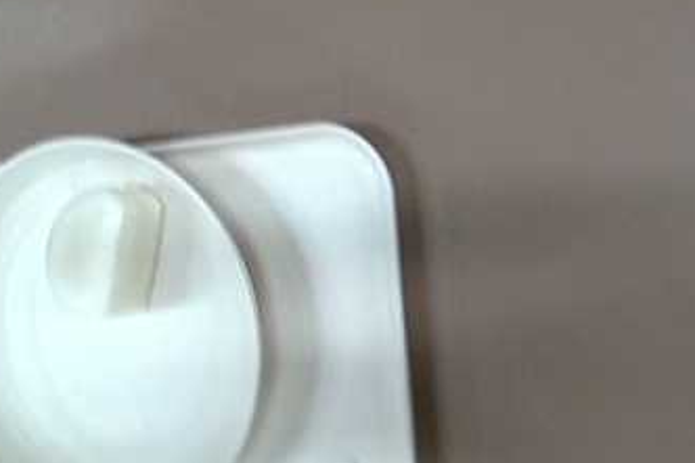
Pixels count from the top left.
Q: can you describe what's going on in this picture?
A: a round white dish sits over a white, square-looking tray or plate with rounded corners, on the left side of the view. inside the round dish is a pale, whitish object with a rounded left side. the picture is quite blurry, and the rest of it is a plain brownish-grey surface.
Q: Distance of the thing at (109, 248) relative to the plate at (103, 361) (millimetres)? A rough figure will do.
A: Best guess: 85 millimeters.
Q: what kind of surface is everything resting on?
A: a plain brownish-grey surface
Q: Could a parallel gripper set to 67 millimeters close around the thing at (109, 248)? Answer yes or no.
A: yes
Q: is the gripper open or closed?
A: can't tell, no gripper is visible
